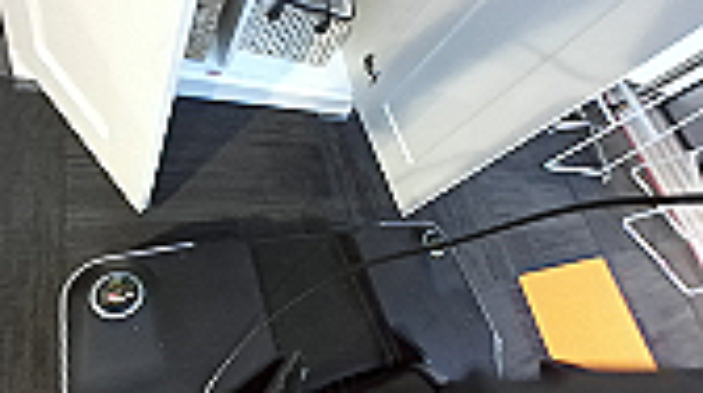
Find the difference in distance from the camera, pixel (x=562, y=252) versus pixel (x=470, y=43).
64.3 centimetres
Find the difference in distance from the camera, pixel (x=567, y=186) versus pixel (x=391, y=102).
68.1 centimetres
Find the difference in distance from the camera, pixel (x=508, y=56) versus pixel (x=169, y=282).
25.6 centimetres
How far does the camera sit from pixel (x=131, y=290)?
44.2 centimetres
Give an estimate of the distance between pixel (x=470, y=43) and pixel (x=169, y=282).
73.6 centimetres
